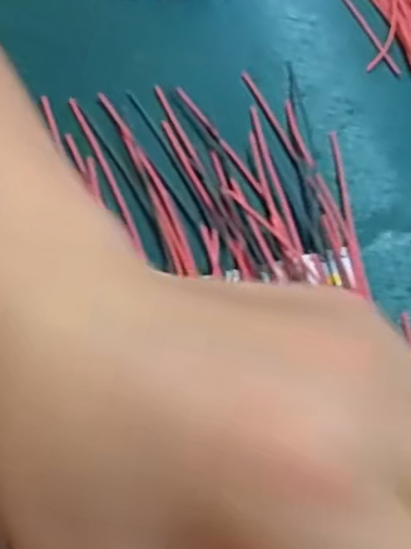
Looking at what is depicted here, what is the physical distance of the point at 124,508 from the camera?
0.461 feet

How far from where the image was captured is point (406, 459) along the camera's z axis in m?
0.135

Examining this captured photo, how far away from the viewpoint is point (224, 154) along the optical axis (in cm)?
32.7

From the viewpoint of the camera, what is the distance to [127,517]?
141mm

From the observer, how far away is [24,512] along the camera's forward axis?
153mm

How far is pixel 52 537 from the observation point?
0.151 metres
